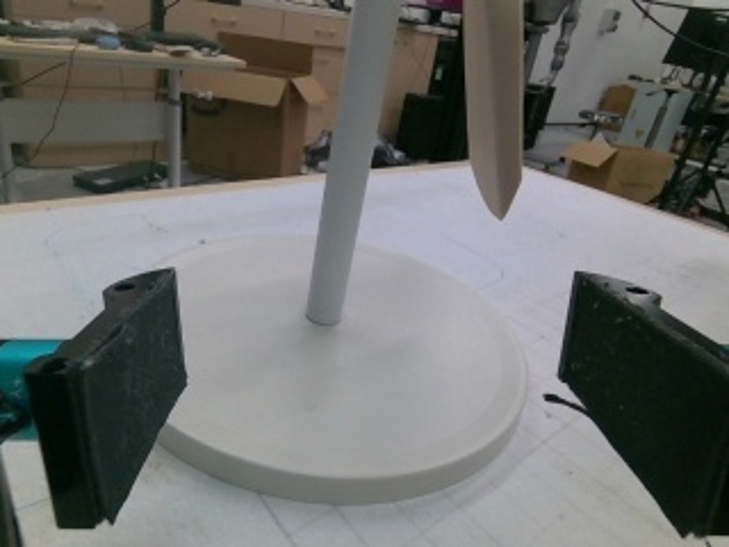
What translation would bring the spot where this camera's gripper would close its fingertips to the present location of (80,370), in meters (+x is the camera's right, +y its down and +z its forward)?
(-0.037, 0.005, -0.053)

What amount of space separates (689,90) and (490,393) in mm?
4057

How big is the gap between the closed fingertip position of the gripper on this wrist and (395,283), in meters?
0.197

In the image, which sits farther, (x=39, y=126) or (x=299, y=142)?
(x=299, y=142)

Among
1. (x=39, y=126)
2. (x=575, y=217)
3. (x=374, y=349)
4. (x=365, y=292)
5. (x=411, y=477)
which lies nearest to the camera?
(x=411, y=477)

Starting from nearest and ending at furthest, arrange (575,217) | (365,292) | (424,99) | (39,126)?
(365,292), (575,217), (39,126), (424,99)

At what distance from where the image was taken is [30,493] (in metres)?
0.155

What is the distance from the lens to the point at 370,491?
0.175m

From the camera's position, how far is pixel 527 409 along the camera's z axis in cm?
24.0

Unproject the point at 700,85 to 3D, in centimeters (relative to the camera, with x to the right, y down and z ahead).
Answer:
(211.2, -118.8, 328.5)

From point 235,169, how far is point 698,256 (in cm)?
225.0

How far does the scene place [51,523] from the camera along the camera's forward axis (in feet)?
0.483

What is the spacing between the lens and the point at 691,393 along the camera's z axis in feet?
0.242

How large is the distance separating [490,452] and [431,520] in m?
0.041

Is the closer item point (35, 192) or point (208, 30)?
point (35, 192)

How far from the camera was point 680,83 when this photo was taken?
3.517m

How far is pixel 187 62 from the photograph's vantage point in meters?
1.388

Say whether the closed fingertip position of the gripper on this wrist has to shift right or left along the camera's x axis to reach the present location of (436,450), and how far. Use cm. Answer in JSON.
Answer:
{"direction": "right", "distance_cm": 2.7}

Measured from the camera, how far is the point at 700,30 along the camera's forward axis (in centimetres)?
289.8

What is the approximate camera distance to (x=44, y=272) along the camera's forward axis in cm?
27.5

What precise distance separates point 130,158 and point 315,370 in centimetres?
246.7

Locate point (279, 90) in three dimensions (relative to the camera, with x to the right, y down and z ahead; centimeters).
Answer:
(-37.9, -81.0, 215.6)

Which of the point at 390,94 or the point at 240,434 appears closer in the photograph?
the point at 240,434

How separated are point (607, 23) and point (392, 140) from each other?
8.645 ft

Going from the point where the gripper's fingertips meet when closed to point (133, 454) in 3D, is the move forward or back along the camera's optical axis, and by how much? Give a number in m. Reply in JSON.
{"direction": "back", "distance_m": 0.038}

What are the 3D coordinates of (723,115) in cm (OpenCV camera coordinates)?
(236.4, -104.9, 345.6)
